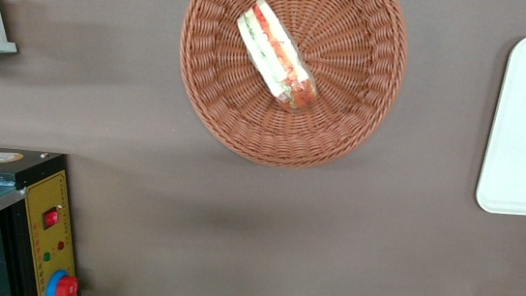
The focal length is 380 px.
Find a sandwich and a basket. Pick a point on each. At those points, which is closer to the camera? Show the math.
Sandwich: at (275, 55), depth ≈ 44.2 cm
Basket: at (357, 93), depth ≈ 54.1 cm
Depths: 44.2 < 54.1
Closer to the camera: sandwich
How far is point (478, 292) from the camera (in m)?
0.648
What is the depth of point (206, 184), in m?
0.599
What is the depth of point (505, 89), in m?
0.541
